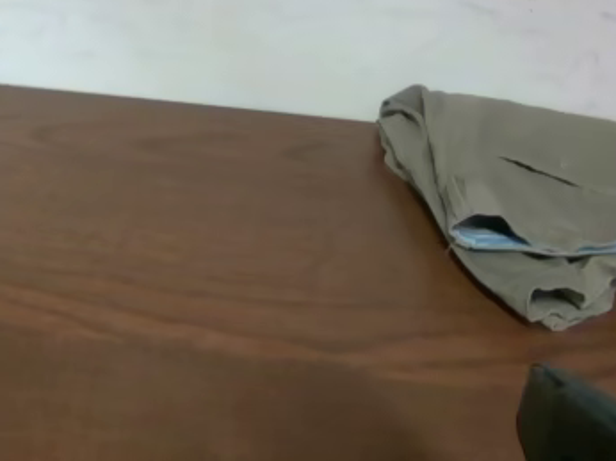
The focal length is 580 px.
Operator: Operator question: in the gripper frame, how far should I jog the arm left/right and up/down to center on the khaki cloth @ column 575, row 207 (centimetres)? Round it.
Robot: right 26 centimeters, down 11 centimeters
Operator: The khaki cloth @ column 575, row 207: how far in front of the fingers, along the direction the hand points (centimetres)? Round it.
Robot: 33 centimeters
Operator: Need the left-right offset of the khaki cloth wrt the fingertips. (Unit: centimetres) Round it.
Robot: right 26 centimeters
